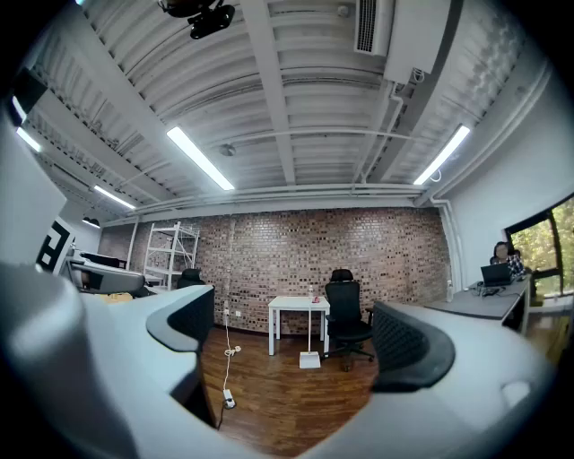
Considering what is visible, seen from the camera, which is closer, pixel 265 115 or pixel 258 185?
pixel 265 115

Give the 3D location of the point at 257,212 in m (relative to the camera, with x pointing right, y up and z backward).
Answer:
(-0.621, 0.281, -2.701)

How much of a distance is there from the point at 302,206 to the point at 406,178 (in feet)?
7.886

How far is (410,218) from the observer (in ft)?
7.443

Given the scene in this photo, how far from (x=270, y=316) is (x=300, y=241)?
132.9 centimetres

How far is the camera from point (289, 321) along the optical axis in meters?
1.982

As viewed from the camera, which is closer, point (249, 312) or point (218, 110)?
point (218, 110)

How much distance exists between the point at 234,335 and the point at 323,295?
168.7 centimetres

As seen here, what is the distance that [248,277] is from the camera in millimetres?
2308

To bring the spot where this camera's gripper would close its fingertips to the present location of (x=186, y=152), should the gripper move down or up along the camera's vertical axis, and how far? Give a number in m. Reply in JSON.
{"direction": "up", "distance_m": 0.860}

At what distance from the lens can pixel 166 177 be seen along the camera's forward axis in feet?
7.411

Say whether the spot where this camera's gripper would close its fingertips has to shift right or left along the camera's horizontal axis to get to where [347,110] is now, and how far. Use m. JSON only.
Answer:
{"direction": "right", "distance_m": 0.729}

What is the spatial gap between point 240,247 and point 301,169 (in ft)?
6.092

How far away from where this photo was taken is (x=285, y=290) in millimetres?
2169

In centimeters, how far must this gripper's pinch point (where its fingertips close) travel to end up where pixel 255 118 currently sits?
194.5

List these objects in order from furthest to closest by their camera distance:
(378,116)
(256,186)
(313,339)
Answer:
(256,186) > (313,339) > (378,116)

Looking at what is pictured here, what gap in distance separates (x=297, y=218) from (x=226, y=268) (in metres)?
1.680

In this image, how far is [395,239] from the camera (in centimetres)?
218.3

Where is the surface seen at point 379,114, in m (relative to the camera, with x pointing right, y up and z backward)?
(0.966, 1.180, -1.015)

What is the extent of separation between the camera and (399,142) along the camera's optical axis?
4.537ft

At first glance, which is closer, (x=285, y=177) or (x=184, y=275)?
(x=184, y=275)

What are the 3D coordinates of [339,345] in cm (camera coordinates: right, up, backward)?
(73.6, -172.9, -149.6)

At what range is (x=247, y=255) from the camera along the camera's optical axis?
244.7 centimetres

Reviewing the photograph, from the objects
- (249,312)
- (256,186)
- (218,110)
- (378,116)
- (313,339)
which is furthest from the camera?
(256,186)

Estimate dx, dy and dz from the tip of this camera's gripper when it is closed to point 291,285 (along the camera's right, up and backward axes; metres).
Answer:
(0.068, -0.968, -2.082)

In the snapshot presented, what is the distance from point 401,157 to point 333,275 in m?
2.035

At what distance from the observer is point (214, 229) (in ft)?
8.871
